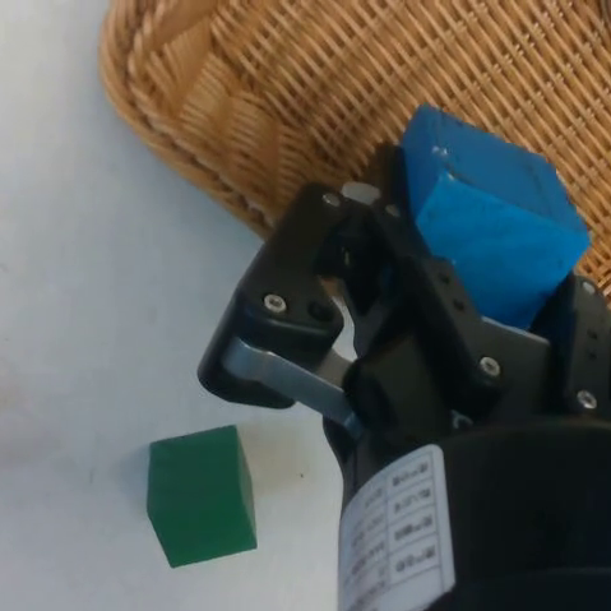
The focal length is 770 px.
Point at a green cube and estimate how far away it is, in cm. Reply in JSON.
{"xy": [199, 490], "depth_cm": 41.1}
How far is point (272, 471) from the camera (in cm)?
47.3
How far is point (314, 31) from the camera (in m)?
0.31
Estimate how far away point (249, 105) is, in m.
0.31
